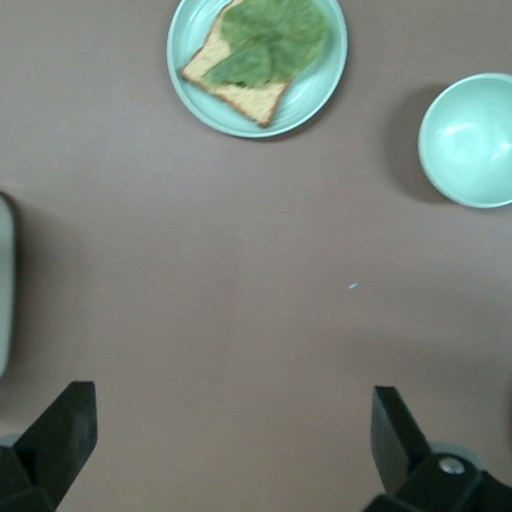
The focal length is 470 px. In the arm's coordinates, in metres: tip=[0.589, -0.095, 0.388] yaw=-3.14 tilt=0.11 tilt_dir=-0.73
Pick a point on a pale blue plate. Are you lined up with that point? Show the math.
Pale blue plate: at (312, 88)
Where the gripper would land: (283, 282)
Error right in the image ≈ 0.036 m
Error up in the image ≈ 0.221 m
Image right, in the arm's axes = (cos(yaw), sin(yaw)) = (cos(-3.14), sin(-3.14)) = (-1.000, -0.002)
Image up, in the arm's axes = (-sin(yaw), cos(yaw)) = (0.002, -1.000)
Move = error right × image right + error up × image up = 0.036 × (-1.000, -0.002) + 0.221 × (0.002, -1.000) = (-0.036, -0.221) m
Goal = tip + move = (0.589, -0.095) + (-0.036, -0.221) = (0.553, -0.316) m
Distance to move = √((-0.036)² + (-0.221)²) = 0.224 m
Lined up (within 0.02 m)? 0.224 ≥ 0.02, so no
